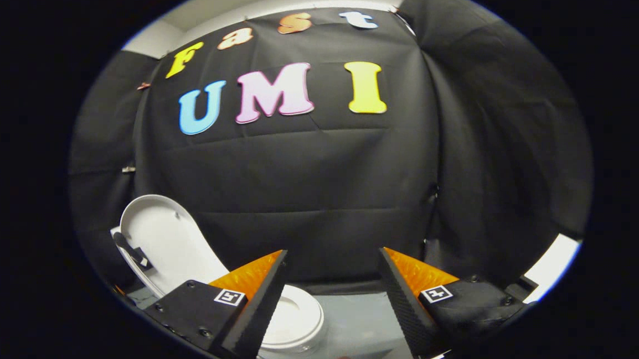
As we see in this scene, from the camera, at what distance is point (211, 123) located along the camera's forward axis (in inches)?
30.77

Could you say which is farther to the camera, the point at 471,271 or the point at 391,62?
the point at 391,62

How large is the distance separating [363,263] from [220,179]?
826 millimetres

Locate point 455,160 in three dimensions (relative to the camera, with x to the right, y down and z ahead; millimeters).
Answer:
(625, -102, 662)

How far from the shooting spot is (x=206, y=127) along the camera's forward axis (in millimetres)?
784

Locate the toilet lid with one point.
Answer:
[159, 239]

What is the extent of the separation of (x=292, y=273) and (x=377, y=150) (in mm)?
791

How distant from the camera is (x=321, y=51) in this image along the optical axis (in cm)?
74.9

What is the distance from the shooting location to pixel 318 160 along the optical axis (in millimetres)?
762

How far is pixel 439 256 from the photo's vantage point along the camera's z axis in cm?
64.4

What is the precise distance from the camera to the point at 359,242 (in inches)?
30.22

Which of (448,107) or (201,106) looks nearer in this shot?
(448,107)

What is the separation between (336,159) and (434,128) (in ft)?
1.749

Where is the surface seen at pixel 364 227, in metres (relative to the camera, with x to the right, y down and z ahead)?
(0.198, 0.246, 0.763)

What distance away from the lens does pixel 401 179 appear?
2.457ft

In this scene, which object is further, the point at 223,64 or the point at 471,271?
the point at 223,64

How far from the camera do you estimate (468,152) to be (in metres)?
0.595

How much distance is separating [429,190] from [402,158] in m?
0.225
